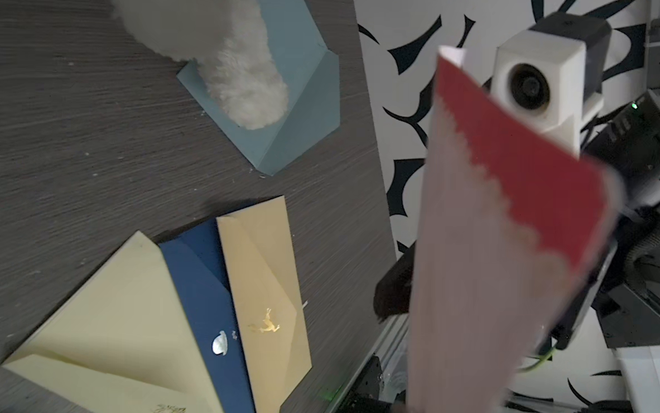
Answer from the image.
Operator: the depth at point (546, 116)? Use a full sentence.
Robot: From the lens, point (546, 116) is about 5.5 inches away.
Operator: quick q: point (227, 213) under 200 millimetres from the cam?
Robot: No
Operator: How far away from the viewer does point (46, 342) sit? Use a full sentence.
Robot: The range from the camera to point (46, 342) is 11.5 inches.
